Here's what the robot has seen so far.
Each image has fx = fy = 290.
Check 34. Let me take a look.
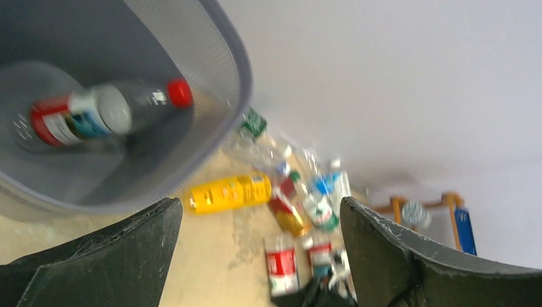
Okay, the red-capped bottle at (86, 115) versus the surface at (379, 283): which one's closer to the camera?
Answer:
The surface at (379, 283).
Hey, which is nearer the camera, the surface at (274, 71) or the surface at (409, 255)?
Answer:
The surface at (409, 255).
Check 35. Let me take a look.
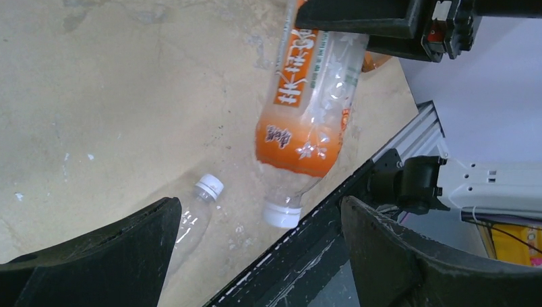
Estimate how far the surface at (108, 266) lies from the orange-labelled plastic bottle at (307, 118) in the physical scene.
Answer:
Approximately 139 millimetres.
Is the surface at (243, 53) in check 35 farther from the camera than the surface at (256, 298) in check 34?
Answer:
No.
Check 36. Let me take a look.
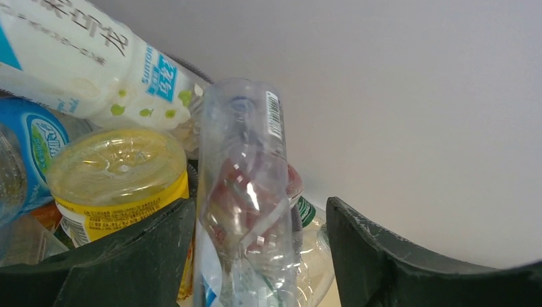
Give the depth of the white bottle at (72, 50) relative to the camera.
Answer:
Approximately 147 millimetres.
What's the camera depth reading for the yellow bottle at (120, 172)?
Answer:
Approximately 148 millimetres.
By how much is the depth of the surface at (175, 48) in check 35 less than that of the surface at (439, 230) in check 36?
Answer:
286 millimetres.
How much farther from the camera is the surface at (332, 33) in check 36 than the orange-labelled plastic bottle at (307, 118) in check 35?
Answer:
132 millimetres.
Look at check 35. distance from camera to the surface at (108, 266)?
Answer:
Approximately 85 millimetres.
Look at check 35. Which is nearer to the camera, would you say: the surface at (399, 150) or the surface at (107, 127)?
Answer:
The surface at (107, 127).
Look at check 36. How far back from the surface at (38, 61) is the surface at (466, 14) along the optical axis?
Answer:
Approximately 129 millimetres.
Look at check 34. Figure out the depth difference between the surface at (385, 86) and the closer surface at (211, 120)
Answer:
Approximately 266 millimetres.
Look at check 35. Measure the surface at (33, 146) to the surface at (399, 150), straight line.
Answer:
Approximately 610 millimetres.
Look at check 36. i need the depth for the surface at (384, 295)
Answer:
Approximately 72 millimetres.
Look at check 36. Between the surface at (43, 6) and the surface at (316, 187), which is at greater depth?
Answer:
The surface at (316, 187).
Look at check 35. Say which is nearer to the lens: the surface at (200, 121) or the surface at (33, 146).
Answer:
The surface at (33, 146).
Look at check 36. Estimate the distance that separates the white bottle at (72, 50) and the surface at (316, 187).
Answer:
Approximately 557 millimetres.
